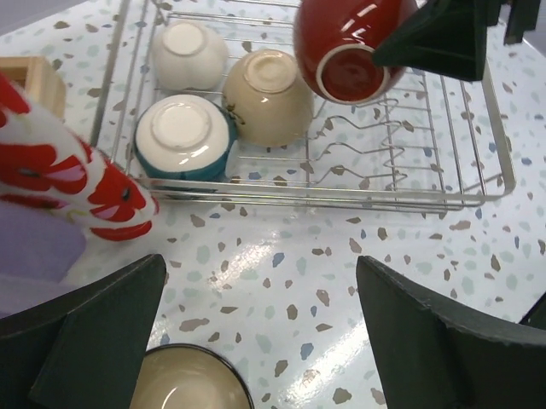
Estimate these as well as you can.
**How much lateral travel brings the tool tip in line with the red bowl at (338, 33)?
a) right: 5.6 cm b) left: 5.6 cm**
a

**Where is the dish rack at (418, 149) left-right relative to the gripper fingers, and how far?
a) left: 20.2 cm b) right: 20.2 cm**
b

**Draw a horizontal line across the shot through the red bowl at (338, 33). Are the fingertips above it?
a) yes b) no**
b

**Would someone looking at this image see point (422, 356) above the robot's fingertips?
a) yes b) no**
b

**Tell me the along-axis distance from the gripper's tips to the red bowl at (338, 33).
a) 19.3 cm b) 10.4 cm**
a

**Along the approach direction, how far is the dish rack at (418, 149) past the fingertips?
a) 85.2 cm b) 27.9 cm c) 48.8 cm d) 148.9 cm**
b

